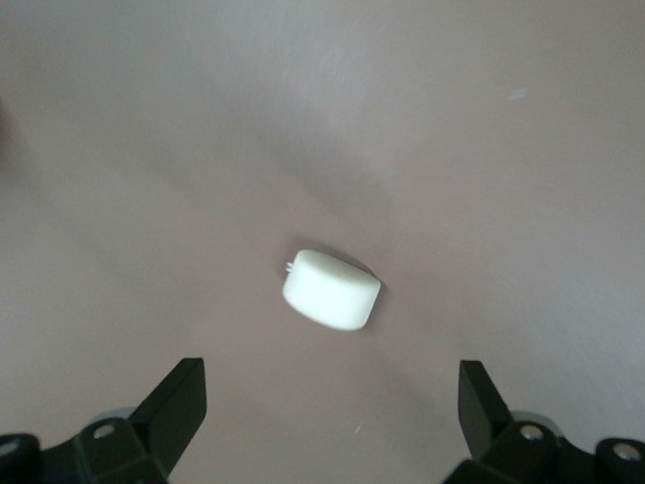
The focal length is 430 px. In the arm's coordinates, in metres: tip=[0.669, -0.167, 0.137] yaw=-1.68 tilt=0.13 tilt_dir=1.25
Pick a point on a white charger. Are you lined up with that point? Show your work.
White charger: pixel (331, 290)
Where the gripper would land: (365, 307)
Offset right in the picture ≈ -0.021 m
Offset up in the picture ≈ 0.013 m
Picture right, in the arm's axes = (cos(yaw), sin(yaw)) = (cos(-1.68), sin(-1.68)) = (-0.109, -0.994)
Picture up, in the arm's axes = (-sin(yaw), cos(yaw)) = (0.994, -0.109)
Move = offset right × picture right + offset up × picture up = -0.021 × (-0.109, -0.994) + 0.013 × (0.994, -0.109) = (0.015, 0.019) m
Target = tip + move = (0.669, -0.167) + (0.015, 0.019) = (0.684, -0.148) m
Distance to move = √(0.015² + 0.019²) = 0.024 m
Lined up (within 0.02 m)? 0.024 ≥ 0.02, so no
